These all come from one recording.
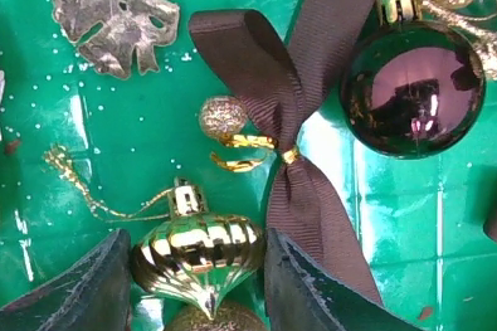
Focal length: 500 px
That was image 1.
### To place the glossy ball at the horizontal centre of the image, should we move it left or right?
left

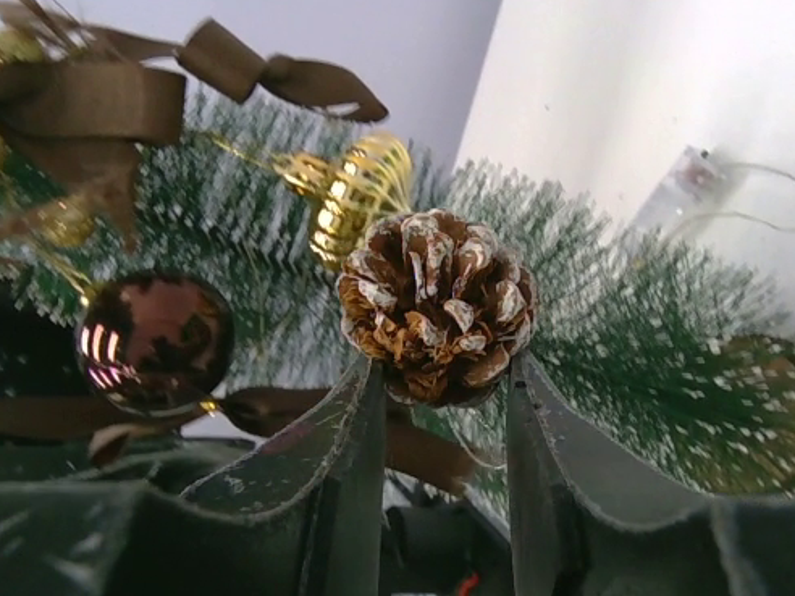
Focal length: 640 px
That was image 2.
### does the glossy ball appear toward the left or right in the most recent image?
left

